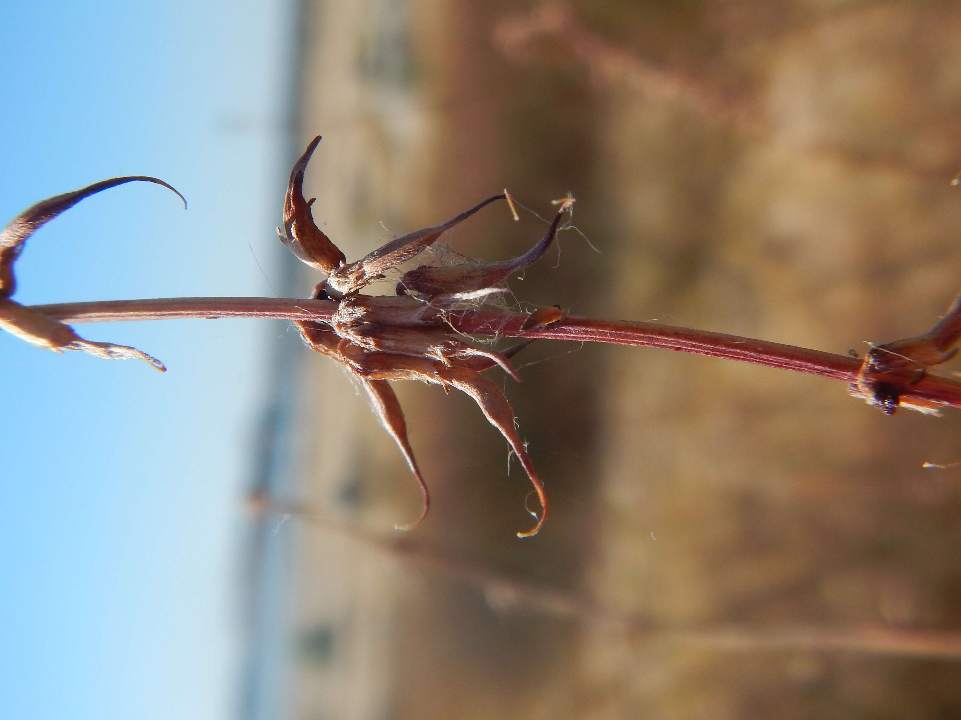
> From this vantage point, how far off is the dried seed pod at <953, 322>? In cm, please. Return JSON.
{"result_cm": 4.3}
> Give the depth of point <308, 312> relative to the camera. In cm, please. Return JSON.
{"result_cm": 4.4}
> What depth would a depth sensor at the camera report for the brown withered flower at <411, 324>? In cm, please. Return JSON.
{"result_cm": 4.3}
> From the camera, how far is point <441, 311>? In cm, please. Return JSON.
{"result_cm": 4.3}
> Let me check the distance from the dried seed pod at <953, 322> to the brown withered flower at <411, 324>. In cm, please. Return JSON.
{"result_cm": 2.5}
